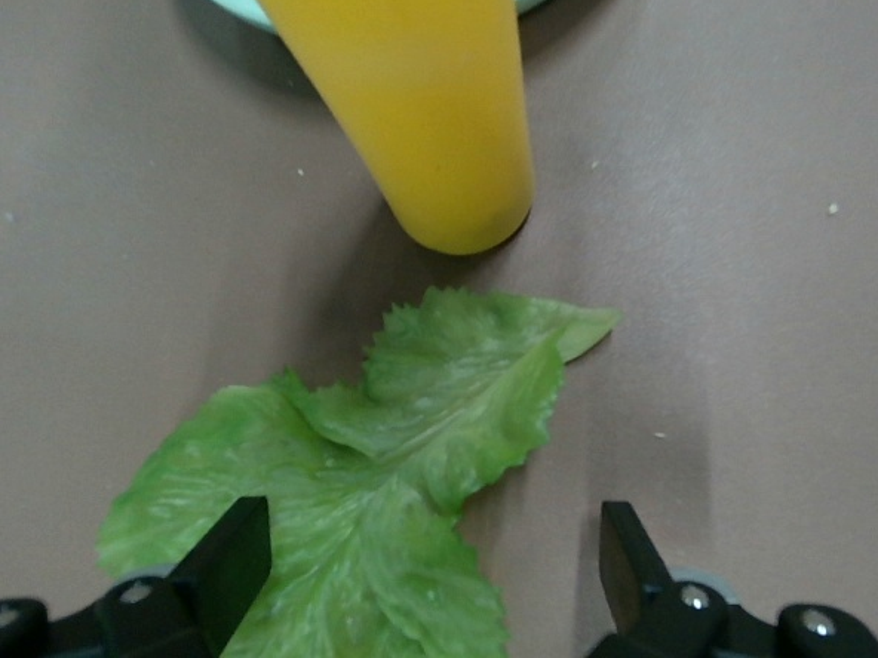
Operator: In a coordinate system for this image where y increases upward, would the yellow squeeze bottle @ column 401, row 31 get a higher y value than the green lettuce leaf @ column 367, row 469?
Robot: yes
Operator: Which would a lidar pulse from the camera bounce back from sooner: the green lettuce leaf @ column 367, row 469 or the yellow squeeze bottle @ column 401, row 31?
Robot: the yellow squeeze bottle
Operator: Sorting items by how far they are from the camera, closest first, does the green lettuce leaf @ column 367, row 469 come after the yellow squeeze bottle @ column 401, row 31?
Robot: yes
